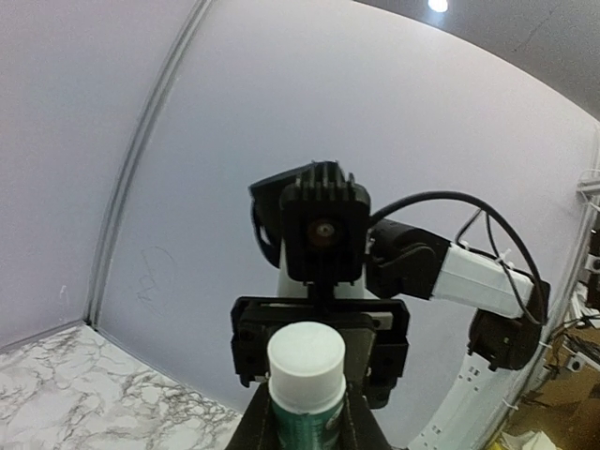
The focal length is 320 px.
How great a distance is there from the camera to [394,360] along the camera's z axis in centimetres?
17.3

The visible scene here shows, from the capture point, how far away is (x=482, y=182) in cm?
57.2

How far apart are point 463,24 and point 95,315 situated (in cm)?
243.7

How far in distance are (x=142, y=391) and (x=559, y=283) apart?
2.980 ft

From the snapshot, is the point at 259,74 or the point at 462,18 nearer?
the point at 259,74

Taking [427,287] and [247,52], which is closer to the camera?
[427,287]

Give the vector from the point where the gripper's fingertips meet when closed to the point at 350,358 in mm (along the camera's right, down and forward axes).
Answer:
(20, 6, 45)

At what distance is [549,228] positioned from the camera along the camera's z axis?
21.77 inches

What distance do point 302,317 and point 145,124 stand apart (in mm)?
671

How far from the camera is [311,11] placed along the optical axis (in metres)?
0.607

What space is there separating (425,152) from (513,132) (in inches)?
8.61

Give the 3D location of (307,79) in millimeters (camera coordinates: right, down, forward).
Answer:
(4, -318, 611)

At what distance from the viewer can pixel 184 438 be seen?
43.8 centimetres

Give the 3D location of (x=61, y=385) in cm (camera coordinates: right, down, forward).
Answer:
(-43.3, 27.3, 40.0)

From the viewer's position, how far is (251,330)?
15.8 cm

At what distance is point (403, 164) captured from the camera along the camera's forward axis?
1.943 feet

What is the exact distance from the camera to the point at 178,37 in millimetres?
621

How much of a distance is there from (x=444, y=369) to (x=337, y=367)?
0.659 metres

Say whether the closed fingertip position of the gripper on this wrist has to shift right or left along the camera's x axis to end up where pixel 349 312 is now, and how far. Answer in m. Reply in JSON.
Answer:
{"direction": "right", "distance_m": 0.023}

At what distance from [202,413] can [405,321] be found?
1.741 ft

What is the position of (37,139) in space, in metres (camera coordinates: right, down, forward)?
(-0.456, -0.157, 0.390)

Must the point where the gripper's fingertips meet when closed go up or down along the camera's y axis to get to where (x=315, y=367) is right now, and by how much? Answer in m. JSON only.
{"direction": "up", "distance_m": 0.023}

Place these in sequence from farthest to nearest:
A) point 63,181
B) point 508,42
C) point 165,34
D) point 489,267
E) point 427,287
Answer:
point 508,42 > point 165,34 > point 63,181 > point 489,267 > point 427,287

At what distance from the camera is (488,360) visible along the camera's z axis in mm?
352

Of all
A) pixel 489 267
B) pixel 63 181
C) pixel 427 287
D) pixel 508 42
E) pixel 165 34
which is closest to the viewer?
pixel 427 287

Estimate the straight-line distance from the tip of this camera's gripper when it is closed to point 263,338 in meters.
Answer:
0.066

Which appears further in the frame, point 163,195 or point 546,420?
point 546,420
